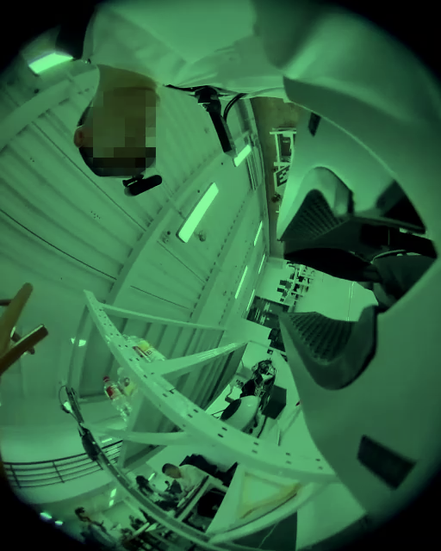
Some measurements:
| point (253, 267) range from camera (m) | 5.61 |
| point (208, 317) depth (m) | 3.79 |
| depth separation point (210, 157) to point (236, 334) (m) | 2.46 |
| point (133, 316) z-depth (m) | 0.63 |
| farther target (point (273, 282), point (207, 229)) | point (273, 282) |
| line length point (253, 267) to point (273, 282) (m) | 1.09 |
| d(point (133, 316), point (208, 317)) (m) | 3.34 |
